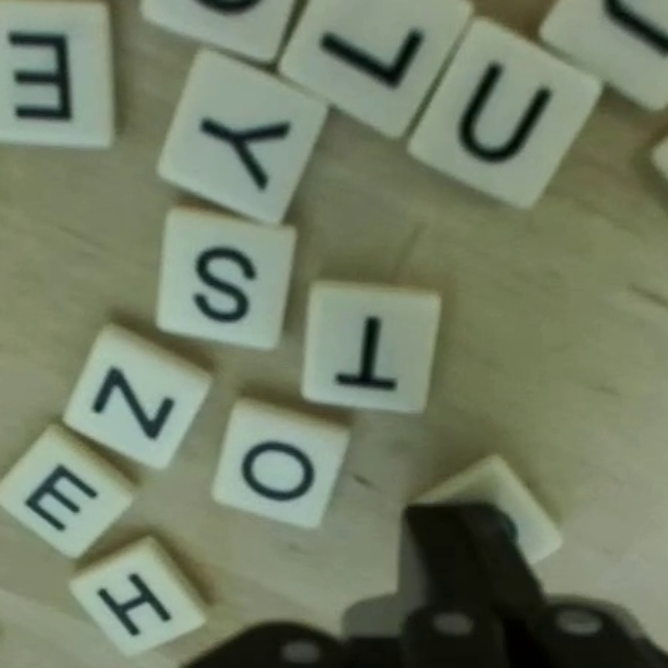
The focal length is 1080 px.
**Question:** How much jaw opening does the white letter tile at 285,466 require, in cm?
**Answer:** 1.9

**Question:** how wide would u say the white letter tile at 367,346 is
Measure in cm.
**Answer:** 1.9

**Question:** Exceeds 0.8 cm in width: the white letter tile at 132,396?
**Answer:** Yes.

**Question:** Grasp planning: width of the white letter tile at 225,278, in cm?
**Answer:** 1.9

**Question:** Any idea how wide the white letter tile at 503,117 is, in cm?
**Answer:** 1.8

